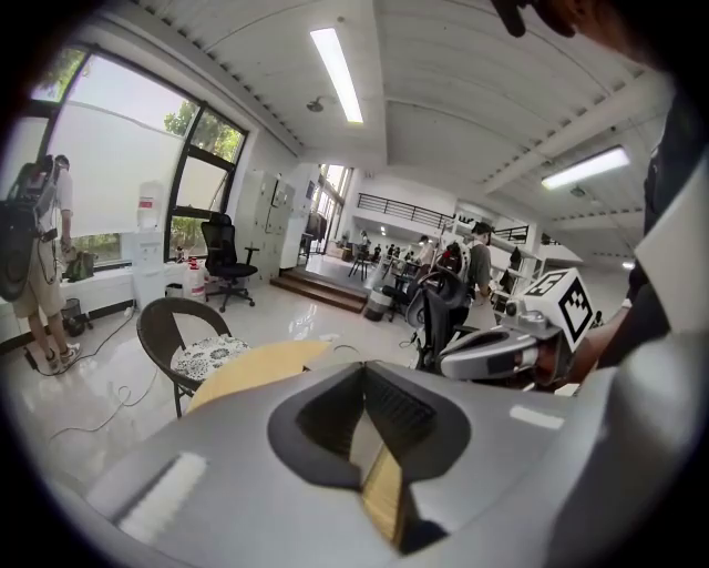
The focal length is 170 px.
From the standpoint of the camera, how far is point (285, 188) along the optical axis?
8.353ft

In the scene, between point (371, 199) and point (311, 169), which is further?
point (371, 199)

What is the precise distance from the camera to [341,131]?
2236 millimetres

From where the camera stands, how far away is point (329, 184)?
4396mm

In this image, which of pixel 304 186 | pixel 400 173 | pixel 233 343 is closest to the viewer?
pixel 233 343

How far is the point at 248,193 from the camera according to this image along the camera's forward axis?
6.890ft

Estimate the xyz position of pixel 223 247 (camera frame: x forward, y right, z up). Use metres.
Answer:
(1.897, -1.828, 0.474)

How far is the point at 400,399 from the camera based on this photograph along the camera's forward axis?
7.6 centimetres

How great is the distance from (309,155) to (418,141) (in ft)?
7.375

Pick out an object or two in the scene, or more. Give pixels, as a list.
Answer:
- backpack [16, 244]

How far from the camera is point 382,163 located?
9.182 feet

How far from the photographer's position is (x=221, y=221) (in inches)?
71.78

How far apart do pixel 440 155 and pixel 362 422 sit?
3.320 metres

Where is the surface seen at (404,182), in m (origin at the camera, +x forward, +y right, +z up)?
(4.145, 1.306, 2.778)

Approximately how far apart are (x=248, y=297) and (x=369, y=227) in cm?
361.4

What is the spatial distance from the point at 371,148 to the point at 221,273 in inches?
123.52

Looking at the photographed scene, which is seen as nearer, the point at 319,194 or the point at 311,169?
the point at 311,169

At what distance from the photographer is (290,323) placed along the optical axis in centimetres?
194.9
